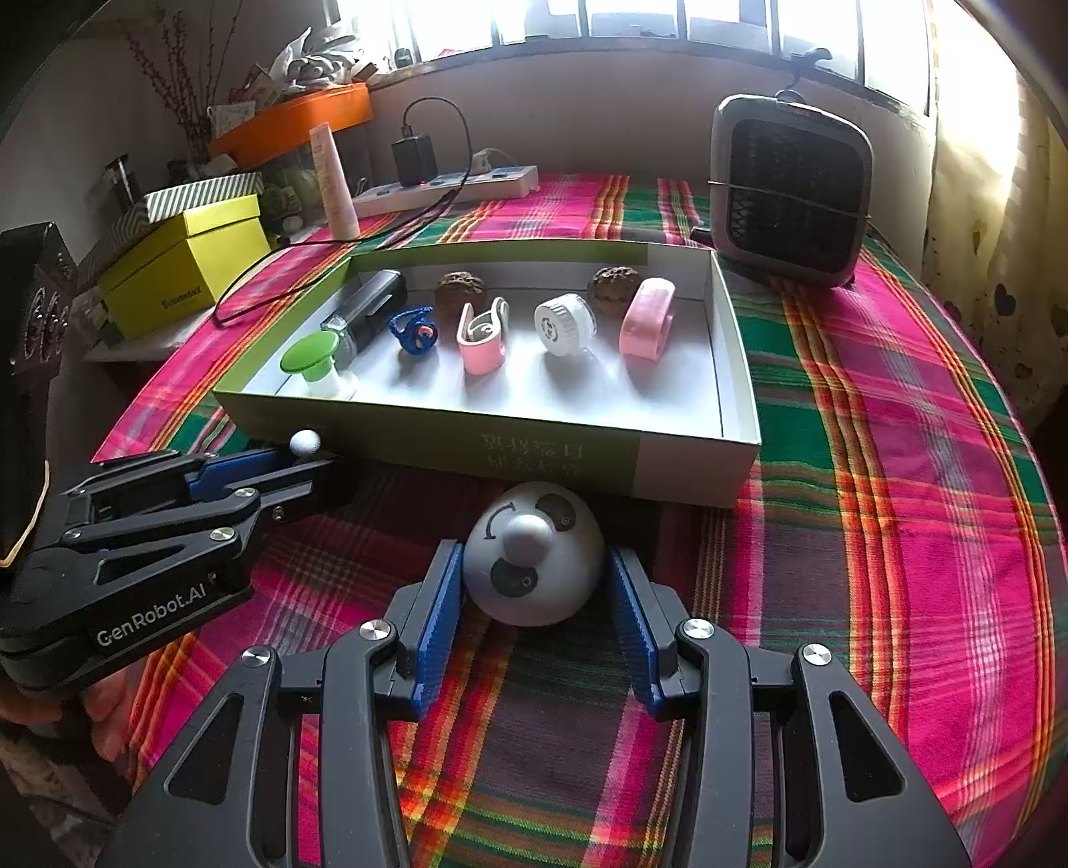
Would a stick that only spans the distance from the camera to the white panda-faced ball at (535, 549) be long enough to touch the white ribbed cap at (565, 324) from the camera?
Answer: no
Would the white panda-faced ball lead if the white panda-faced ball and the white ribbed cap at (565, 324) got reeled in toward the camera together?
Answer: yes
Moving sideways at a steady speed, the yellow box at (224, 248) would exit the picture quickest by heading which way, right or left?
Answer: left
